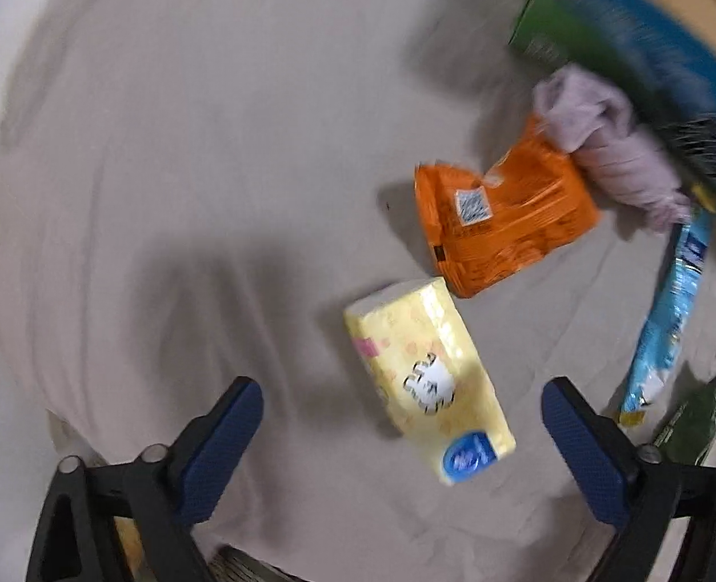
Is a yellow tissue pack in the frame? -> yes
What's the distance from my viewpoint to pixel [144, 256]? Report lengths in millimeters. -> 205 mm
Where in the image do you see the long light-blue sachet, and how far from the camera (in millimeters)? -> [671, 312], 154 mm
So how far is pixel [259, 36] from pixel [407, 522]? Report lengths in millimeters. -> 339 mm
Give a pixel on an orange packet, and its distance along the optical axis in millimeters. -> [501, 220], 134 mm
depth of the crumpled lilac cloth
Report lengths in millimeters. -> 135 mm
